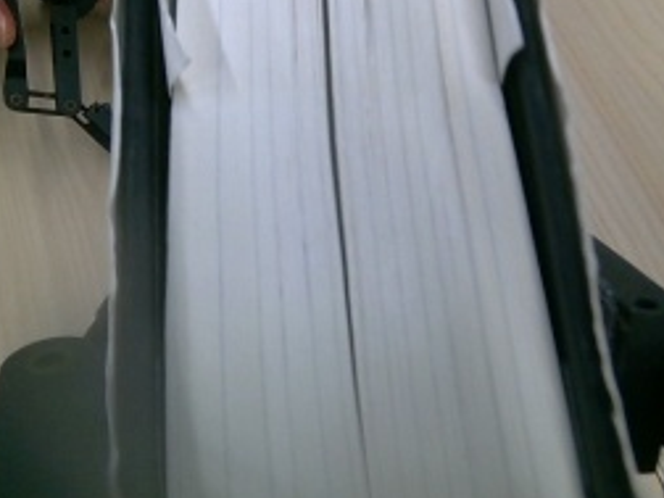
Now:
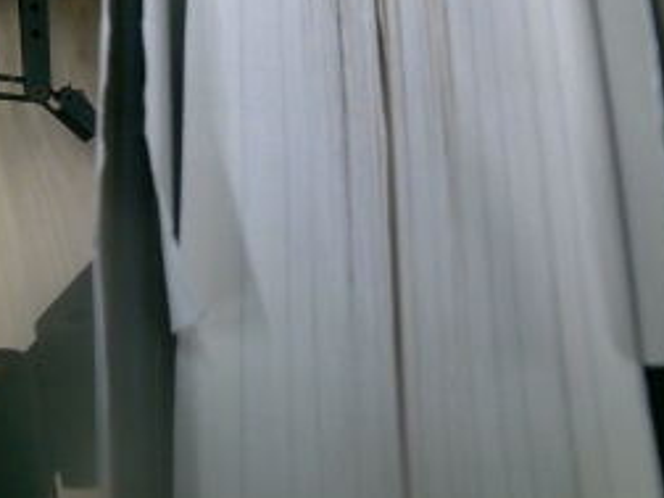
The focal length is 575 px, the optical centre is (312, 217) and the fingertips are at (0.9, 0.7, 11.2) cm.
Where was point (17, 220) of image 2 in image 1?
[44, 232]
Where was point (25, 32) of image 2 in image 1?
[57, 54]
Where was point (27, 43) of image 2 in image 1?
[59, 63]
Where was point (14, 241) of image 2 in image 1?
[41, 251]
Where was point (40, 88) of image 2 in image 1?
[71, 101]
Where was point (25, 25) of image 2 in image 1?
[56, 47]
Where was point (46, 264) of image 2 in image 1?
[70, 272]
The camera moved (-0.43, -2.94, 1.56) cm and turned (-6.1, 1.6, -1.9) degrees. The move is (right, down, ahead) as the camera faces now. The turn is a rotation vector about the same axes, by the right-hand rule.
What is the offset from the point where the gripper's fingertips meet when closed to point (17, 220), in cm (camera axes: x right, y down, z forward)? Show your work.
In image 1: (44, 232)
Lens distortion: small
With the camera's turn undone = (44, 232) rotated by (6.1, -1.6, 1.9) degrees = (24, 161)
Parallax in y = 161 − 220 = -59 px
Pixels from centre = 161 − 217 = -56 px
Depth = (focal length × move down − pixels from centre × move ahead) ÷ parallax = (575 × (-2.94) − (-56) × 1.56) ÷ (-59) = (-1690.5 − (-87.36)) ÷ (-59) = -1603.14 ÷ (-59) = 27.2 cm
Right of the camera = (x − centre x) × depth ÷ focal length = (17 − 312) × 27.2 ÷ 575 = -14.0 cm
Down from the camera = (y − centre y) × depth ÷ focal length = (220 − 217) × 27.2 ÷ 575 = 0.1 cm
Offset = (right, down, depth) − fingertips = (-14.0, 0.1, 27.2) − (0.9, 0.7, 11.2) = (-14.9, -0.6, 16.0) cm
Is that point where the fingertips would close? no
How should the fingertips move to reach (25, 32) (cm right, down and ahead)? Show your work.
In image 1: (57, 54)
Lens distortion: small
With the camera's turn undone = (57, 54) rotated by (6.1, -1.6, 1.9) degrees = (34, -26)
Parallax in y = -26 − 32 = -58 px
Pixels from centre = -26 − 217 = -243 px
Depth = (focal length × move down − pixels from centre × move ahead) ÷ parallax = (575 × (-2.94) − (-243) × 1.56) ÷ (-58) = (-1690.5 − (-379.08)) ÷ (-58) = -1311.42 ÷ (-58) = 22.6 cm
Right of the camera = (x − centre x) × depth ÷ focal length = (25 − 312) × 22.6 ÷ 575 = -11.3 cm
Down from the camera = (y − centre y) × depth ÷ focal length = (32 − 217) × 22.6 ÷ 575 = -7.3 cm
Offset = (right, down, depth) − fingertips = (-11.3, -7.3, 22.6) − (0.9, 0.7, 11.2) = (-12.2, -8.0, 11.4) cm
Is that point where the fingertips would close? no
